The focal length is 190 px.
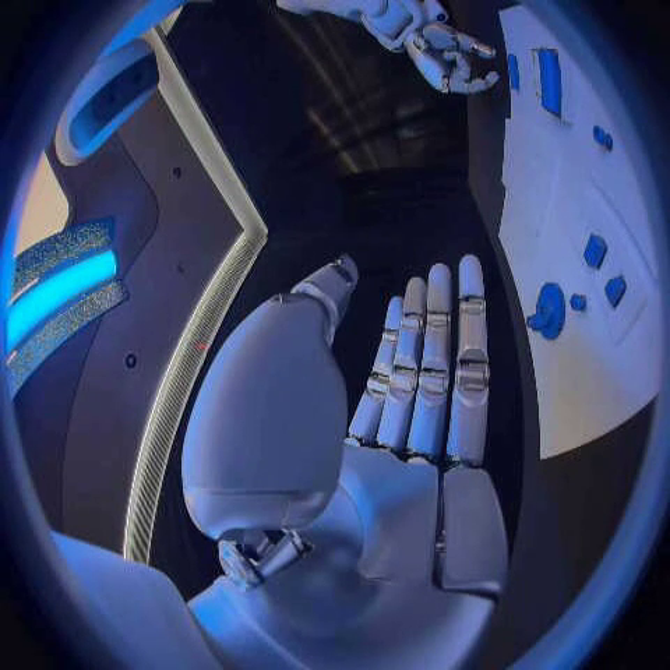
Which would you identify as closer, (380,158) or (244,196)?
(380,158)

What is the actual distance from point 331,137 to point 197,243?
121.8 cm

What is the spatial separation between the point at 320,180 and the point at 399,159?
60.6cm

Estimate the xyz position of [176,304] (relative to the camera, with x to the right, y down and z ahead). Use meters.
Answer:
(-1.232, -0.187, 1.139)

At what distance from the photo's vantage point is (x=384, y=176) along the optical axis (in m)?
1.016

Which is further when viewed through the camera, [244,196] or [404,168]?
[244,196]

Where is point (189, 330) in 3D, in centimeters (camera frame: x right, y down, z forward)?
(-116.1, -3.3, 122.1)

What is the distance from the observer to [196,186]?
114.8 cm

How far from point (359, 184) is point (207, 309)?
1387 millimetres

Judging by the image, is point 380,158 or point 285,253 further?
point 285,253

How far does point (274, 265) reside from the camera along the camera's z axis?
54.16 inches

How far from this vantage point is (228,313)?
1439 millimetres

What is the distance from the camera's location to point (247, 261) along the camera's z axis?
156.0 centimetres

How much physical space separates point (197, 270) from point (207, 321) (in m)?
0.353

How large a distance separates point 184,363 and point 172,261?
644 mm

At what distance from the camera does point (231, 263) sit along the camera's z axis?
4.768 ft

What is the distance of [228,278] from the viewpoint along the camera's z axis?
1438 mm

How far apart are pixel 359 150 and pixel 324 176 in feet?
1.074

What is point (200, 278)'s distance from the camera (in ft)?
4.212

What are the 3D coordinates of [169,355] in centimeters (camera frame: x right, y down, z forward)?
(-128.2, 12.3, 111.2)

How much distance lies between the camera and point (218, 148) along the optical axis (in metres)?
1.248
